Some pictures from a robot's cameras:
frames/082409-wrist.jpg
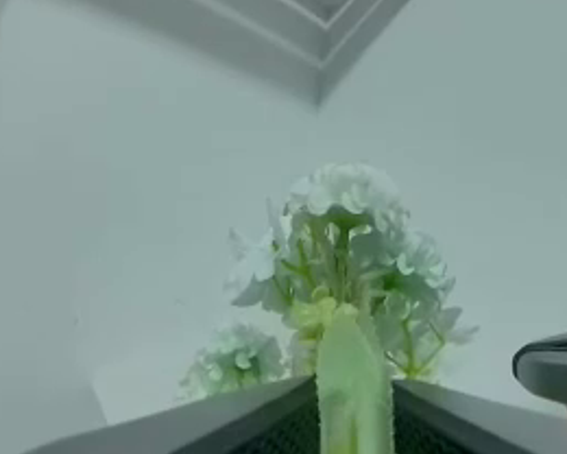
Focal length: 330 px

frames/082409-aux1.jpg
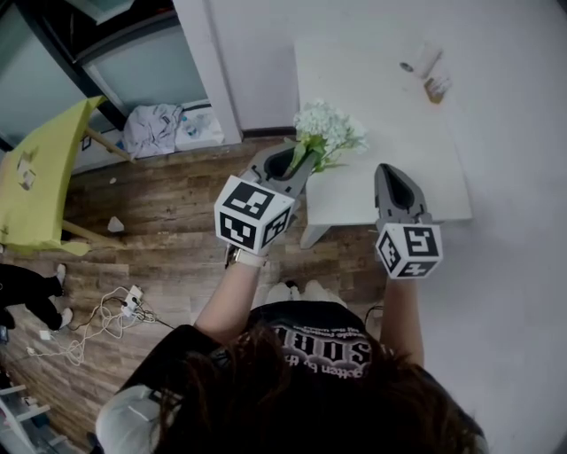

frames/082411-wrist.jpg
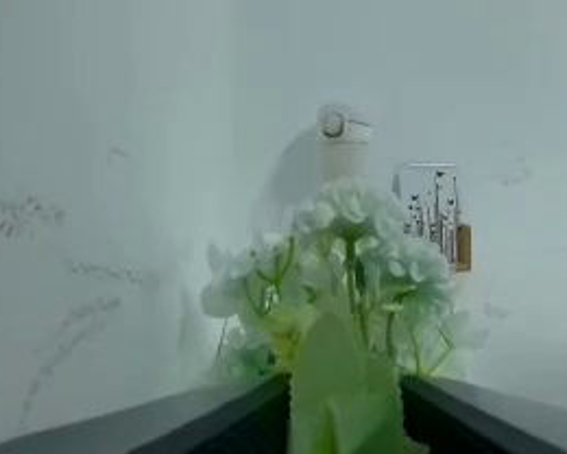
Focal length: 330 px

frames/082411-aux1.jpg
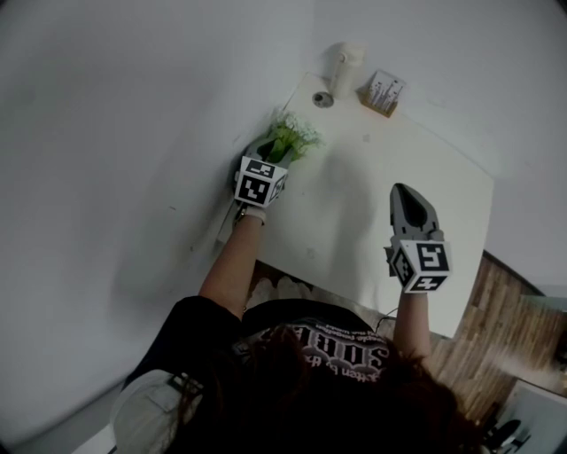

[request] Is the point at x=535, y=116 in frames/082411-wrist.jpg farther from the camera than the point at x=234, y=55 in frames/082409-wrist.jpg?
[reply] No.
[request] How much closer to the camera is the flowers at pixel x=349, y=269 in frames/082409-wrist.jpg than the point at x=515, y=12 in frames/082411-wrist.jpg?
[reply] 24.4 cm.
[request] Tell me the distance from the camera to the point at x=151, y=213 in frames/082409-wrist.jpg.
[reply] 75.8 cm.
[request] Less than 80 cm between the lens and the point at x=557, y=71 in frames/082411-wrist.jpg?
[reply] Yes.
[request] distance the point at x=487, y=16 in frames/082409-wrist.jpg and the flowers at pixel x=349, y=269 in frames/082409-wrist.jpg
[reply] 91.8 cm.
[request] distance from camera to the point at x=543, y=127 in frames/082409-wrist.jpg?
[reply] 53.7 cm.
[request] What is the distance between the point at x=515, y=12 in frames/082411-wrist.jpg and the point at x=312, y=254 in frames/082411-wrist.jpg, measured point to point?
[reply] 53.9 cm.
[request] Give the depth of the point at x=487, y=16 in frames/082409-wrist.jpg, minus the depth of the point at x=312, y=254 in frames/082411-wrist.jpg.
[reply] 54.0 cm.
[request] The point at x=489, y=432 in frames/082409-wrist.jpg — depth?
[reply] 6.1 cm.
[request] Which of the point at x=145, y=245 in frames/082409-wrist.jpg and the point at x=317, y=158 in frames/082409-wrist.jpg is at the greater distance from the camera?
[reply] The point at x=317, y=158 in frames/082409-wrist.jpg.
